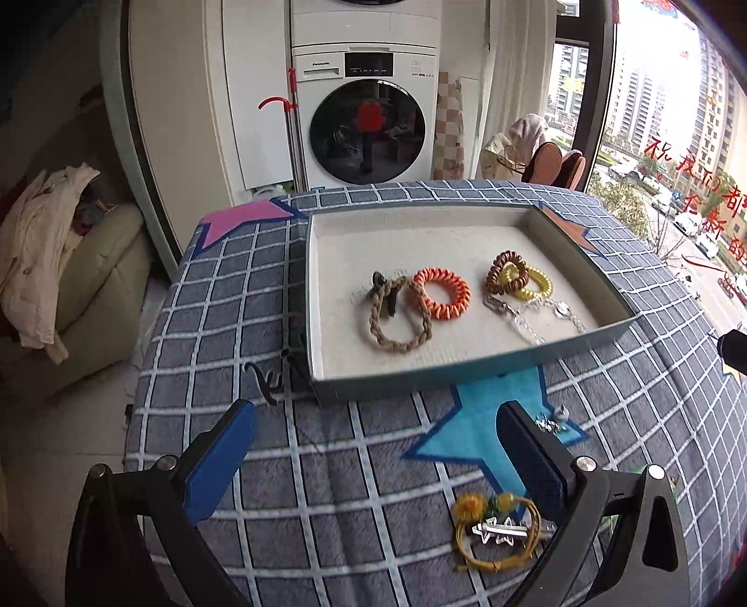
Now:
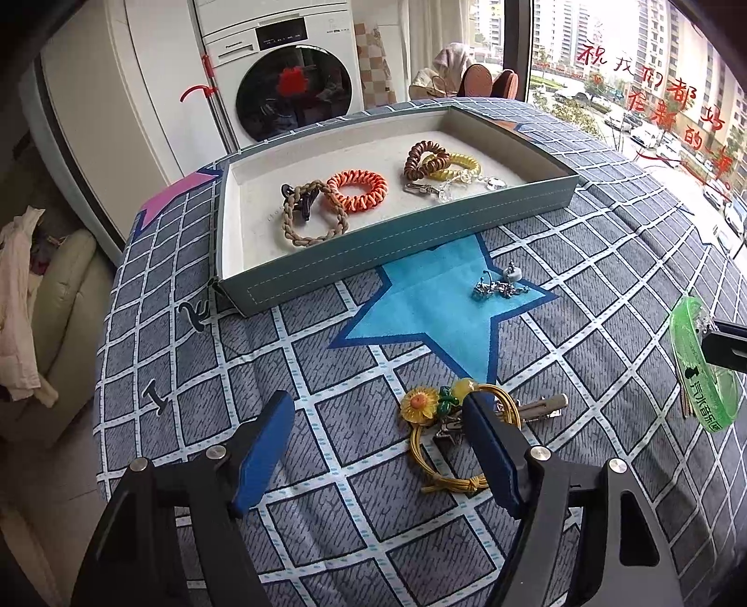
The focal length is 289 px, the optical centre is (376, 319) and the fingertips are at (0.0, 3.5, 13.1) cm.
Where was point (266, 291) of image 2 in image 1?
[350, 392]
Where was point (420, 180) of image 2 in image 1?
[500, 296]
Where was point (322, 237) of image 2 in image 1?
[407, 344]
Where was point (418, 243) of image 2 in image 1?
[490, 370]
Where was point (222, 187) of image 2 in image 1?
[300, 237]
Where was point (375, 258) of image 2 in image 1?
[451, 379]
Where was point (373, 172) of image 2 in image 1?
[459, 277]
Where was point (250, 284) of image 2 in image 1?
[338, 387]
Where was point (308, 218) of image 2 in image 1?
[393, 315]
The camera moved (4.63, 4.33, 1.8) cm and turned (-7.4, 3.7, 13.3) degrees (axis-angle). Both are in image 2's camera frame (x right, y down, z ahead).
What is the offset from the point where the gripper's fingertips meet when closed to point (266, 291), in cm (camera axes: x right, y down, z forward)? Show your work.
Match in image 1: (350, 392)
Lens distortion: too large to triangulate
Depth ≈ 16.0 cm
Right of the camera ≈ -6.5 cm
Down from the camera ≈ -1.6 cm
From the fingertips = (right, down, depth) - fingertips = (-6.5, -1.6, 16.0) - (0.0, 3.5, 13.1) = (-6.5, -5.1, 2.9) cm
Between the fingers? no
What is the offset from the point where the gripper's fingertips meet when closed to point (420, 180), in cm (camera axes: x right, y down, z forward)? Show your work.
Match in image 1: (500, 296)
Lens distortion: too large to triangulate
Depth ≈ 23.5 cm
Right of the camera ≈ 4.0 cm
Down from the camera ≈ -12.4 cm
From the fingertips = (right, down, depth) - fingertips = (4.0, -12.4, 23.5) - (0.0, 3.5, 13.1) = (4.0, -15.9, 10.4) cm
Between the fingers? no
